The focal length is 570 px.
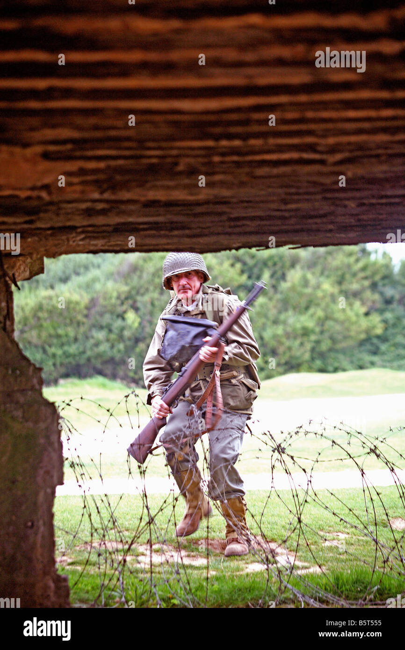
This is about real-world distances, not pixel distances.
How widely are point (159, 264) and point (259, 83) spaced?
60.5ft

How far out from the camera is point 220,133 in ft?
9.20

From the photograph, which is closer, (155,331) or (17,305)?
(155,331)

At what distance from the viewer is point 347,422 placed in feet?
40.1

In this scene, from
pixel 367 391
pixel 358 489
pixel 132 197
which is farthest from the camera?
pixel 367 391

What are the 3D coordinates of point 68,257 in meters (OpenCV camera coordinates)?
(-5.40, -2.72, 23.11)

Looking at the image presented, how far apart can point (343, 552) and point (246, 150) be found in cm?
394

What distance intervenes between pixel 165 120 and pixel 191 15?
483mm

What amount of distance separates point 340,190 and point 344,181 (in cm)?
9

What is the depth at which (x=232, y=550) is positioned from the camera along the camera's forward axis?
5.10 metres

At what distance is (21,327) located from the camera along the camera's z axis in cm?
1945

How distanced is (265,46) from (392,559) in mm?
3737

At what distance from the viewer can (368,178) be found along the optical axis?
3146mm

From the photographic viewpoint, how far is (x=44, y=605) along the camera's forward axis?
3.21m

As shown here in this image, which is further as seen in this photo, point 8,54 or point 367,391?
point 367,391

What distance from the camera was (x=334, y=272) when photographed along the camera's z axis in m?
23.2

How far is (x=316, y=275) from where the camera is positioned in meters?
22.8

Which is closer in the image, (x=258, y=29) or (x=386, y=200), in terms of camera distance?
(x=258, y=29)

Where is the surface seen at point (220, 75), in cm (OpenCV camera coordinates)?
(8, -111, 254)

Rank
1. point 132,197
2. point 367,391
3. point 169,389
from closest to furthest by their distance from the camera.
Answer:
point 132,197 → point 169,389 → point 367,391

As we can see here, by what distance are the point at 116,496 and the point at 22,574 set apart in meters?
4.45

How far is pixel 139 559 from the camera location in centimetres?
508

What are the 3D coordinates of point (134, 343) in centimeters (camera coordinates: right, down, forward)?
(-246, 69, 2067)
